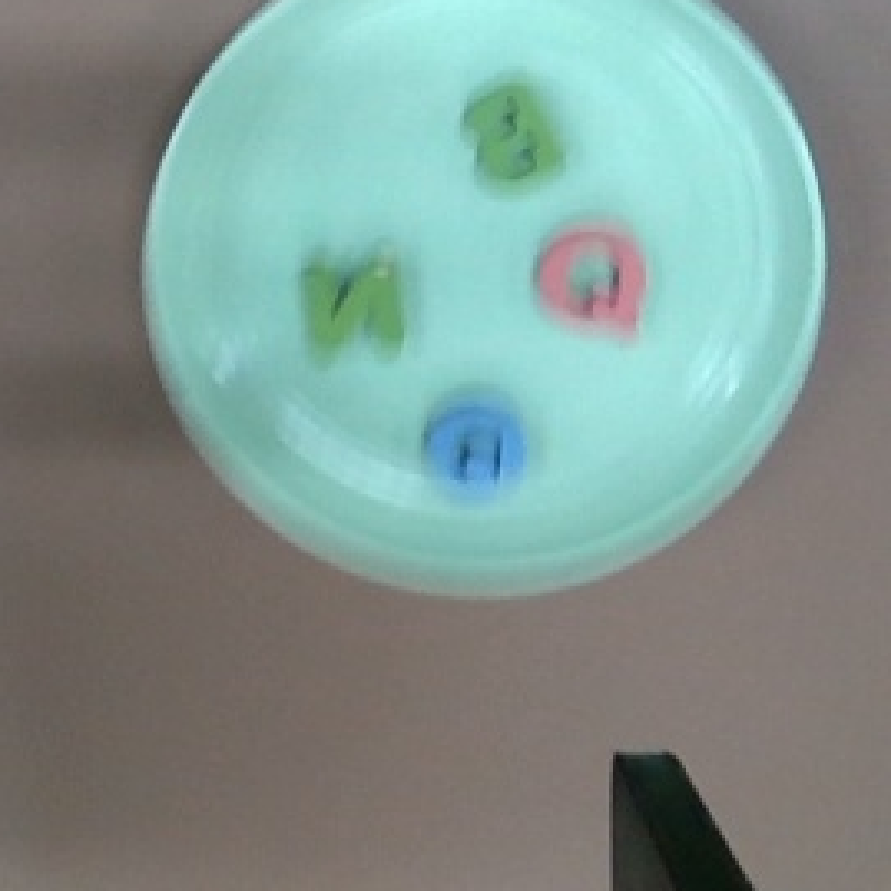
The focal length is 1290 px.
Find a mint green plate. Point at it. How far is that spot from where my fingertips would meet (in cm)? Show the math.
Where the fingertips would meet: at (238, 780), depth ~ 16.4 cm
Mint green plate: at (488, 216), depth ~ 40.5 cm
Forward = object depth - fingertip depth = 40.5 - 16.4 = 24.1 cm
Right of the fingertips ~ 6.3 cm
Down from the fingertips ~ -9.0 cm
Total distance = sqrt(forward**2 + right**2 + down**2) = sqrt(24.1**2 + 6.3**2 + (-9.0)**2) = 26.5 cm
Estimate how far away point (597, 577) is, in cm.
43.1
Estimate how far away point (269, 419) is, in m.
0.420
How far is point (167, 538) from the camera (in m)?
0.450
